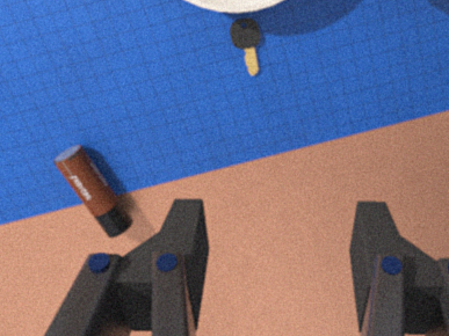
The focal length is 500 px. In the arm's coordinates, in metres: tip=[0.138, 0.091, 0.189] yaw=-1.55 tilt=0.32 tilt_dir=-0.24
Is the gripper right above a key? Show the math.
Key: pixel (246, 41)
Spot straight below the gripper: (255, 38)
Error right in the image: about -0.006 m
Error up in the image: about -0.002 m
Image right, in the arm's axes = (cos(yaw), sin(yaw)) = (cos(-1.55), sin(-1.55)) = (0.021, -1.000)
Image up, in the arm's axes = (-sin(yaw), cos(yaw)) = (1.000, 0.021)
Move = error right * image right + error up * image up = -0.006 * (0.021, -1.000) + (-0.002) * (1.000, 0.021) = (-0.002, 0.006) m
New position = tip + move = (0.138, 0.091) + (-0.002, 0.006) = (0.136, 0.097) m
Distance to move = sqrt((-0.002)^2 + 0.006^2) = 0.006 m
Lined up (within 0.02 m)? 0.006 < 0.02, so yes
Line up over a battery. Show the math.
Battery: pixel (93, 191)
Spot straight below the gripper: (255, 38)
Error right in the image: about -0.114 m
Error up in the image: about -0.105 m
Image right, in the arm's axes = (cos(yaw), sin(yaw)) = (cos(-1.55), sin(-1.55)) = (0.021, -1.000)
Image up, in the arm's axes = (-sin(yaw), cos(yaw)) = (1.000, 0.021)
Move = error right * image right + error up * image up = -0.114 * (0.021, -1.000) + (-0.105) * (1.000, 0.021) = (-0.107, 0.112) m
New position = tip + move = (0.138, 0.091) + (-0.107, 0.112) = (0.031, 0.203) m
Distance to move = sqrt((-0.107)^2 + 0.112^2) = 0.155 m
Already lined up (within 0.02 m)? 0.155 >= 0.02, so no
